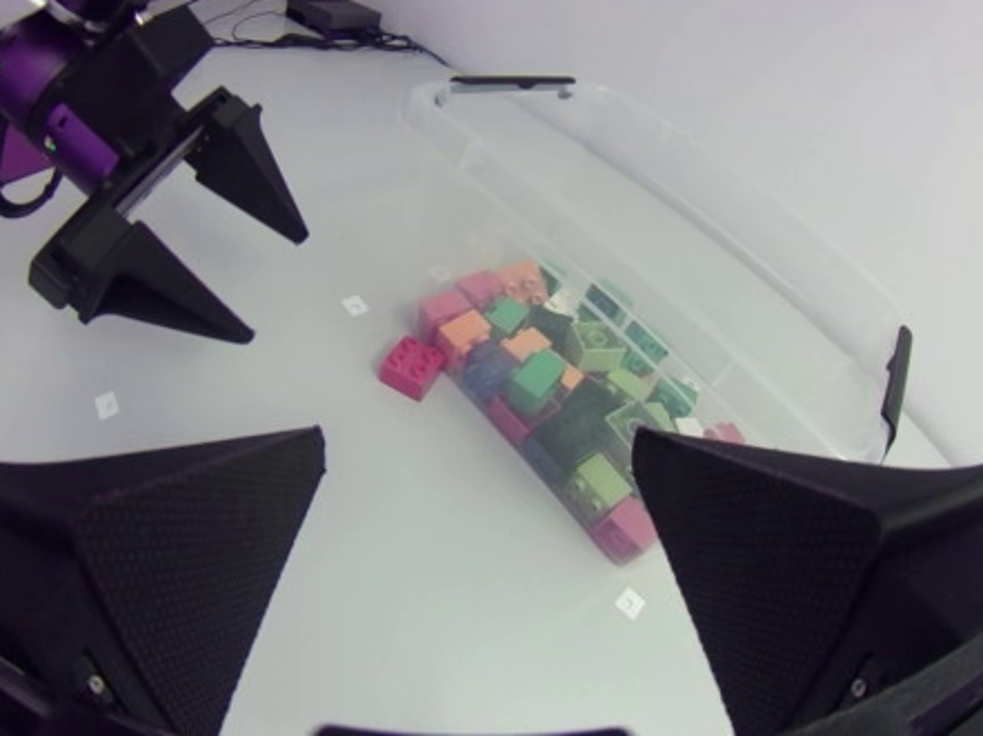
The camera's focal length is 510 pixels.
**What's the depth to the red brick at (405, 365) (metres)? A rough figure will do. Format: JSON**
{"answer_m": 0.32}

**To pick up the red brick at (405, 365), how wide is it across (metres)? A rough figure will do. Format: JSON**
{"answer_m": 0.03}

